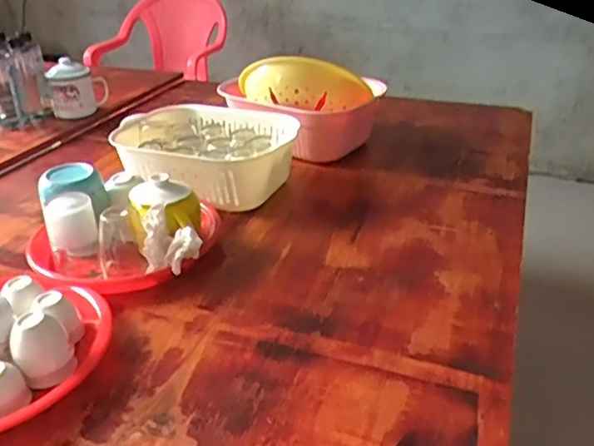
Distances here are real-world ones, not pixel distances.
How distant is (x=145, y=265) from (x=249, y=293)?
0.142 metres

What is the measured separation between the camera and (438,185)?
3.223 feet

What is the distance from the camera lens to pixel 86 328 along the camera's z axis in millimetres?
655

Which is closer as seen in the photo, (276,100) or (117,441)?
(117,441)

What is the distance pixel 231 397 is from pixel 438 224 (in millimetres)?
443

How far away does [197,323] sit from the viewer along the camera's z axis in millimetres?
674

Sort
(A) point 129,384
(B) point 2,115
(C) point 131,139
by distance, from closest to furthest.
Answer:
(A) point 129,384 → (C) point 131,139 → (B) point 2,115

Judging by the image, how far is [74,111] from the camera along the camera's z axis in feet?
4.138

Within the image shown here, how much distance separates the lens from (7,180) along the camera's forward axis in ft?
3.506

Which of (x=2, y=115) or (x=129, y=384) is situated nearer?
(x=129, y=384)

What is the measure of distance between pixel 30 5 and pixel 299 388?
2.577 m

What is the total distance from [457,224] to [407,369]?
315mm

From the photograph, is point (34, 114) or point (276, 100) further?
point (34, 114)

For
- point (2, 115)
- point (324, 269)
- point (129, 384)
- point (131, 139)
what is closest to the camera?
point (129, 384)

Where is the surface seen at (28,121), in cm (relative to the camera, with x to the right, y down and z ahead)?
(-57.8, -21.9, 125.3)

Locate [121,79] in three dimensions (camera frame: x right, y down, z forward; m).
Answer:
(-0.431, -0.351, 1.425)

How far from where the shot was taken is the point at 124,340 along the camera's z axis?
65.0 centimetres

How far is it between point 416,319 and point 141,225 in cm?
35.8

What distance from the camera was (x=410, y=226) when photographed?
2.829 ft

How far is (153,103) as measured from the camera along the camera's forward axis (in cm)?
140.3

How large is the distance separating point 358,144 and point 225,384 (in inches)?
24.70

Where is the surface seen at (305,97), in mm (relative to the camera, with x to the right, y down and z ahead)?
(15, -214, 994)

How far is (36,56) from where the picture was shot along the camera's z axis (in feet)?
4.096
